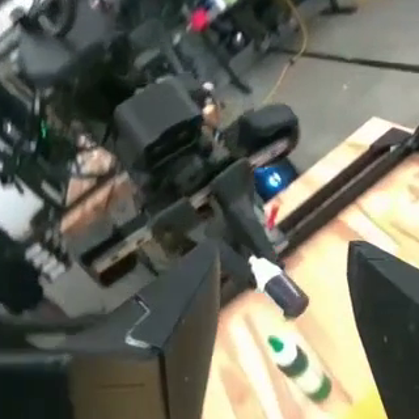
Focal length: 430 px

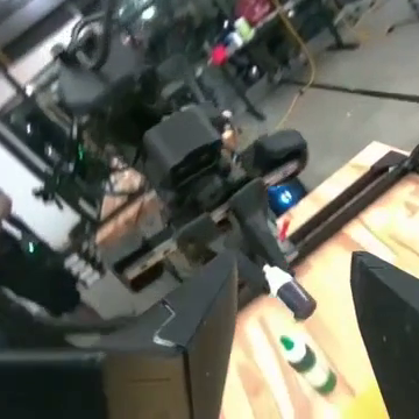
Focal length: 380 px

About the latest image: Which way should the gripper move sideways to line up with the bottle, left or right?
Right
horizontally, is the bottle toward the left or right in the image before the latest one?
Right
